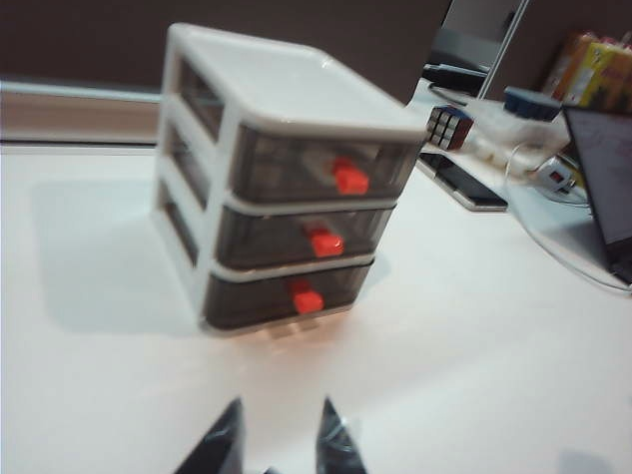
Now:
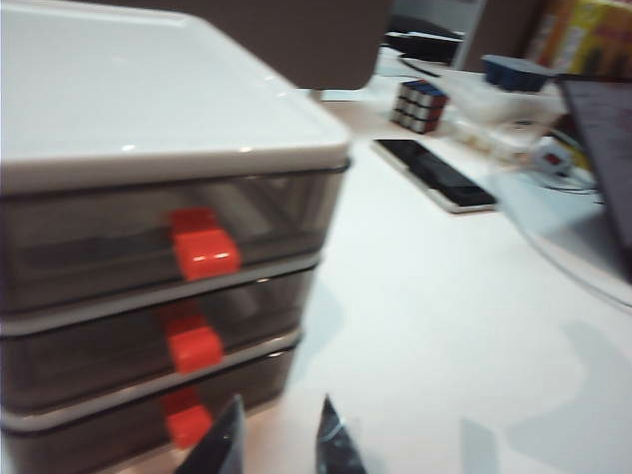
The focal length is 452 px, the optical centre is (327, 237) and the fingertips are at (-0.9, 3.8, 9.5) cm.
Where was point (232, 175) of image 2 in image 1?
[361, 140]
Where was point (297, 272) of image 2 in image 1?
[382, 210]
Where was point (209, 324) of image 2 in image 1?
[333, 234]
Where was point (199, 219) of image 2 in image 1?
[347, 162]
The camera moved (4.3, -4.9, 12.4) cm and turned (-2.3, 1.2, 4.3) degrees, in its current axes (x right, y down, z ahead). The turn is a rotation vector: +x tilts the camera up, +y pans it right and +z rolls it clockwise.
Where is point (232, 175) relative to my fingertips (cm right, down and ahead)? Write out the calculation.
In image 1: (361, 140)
Lens distortion: small
Without the rotation = (361, 140) rotated by (2.3, -1.2, -4.3) degrees = (344, 119)
Disparity in x = 344 - 232 = 112 px
Pixels from centre = 344 - 327 = 17 px
Depth = (focal length * move right - pixels from centre * move ahead) / disparity = (452 * 4.3 - 17 * 12.4) / 112 = (1943.6 - 210.8) / 112 = 1732.8 / 112 = 15.5 cm
Right of the camera = (x - centre x) * depth / focal length = (232 - 327) * 15.5 / 452 = -3.3 cm
Down from the camera = (y - centre y) * depth / focal length = (175 - 237) * 15.5 / 452 = -2.1 cm
Offset = (right, down, depth) - fingertips = (-3.3, -2.1, 15.5) - (-0.9, 3.8, 9.5) = (-2.4, -5.9, 6.0) cm
Between the fingers? no
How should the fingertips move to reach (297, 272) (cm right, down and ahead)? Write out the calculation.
In image 1: (382, 210)
Lens distortion: small
Without the rotation = (382, 210) rotated by (2.3, -1.2, -4.3) degrees = (370, 188)
Disparity in y = 188 - 272 = -84 px
Pixels from centre = 188 - 237 = -49 px
Depth = (focal length * move down - pixels from centre * move ahead) / disparity = (452 * (-4.9) - (-49) * 12.4) / (-84) = (-2214.8 - (-607.6)) / (-84) = -1607.2 / (-84) = 19.1 cm
Right of the camera = (x - centre x) * depth / focal length = (297 - 327) * 19.1 / 452 = -1.3 cm
Down from the camera = (y - centre y) * depth / focal length = (272 - 237) * 19.1 / 452 = 1.5 cm
Offset = (right, down, depth) - fingertips = (-1.3, 1.5, 19.1) - (-0.9, 3.8, 9.5) = (-0.4, -2.3, 9.6) cm
Between the fingers? no
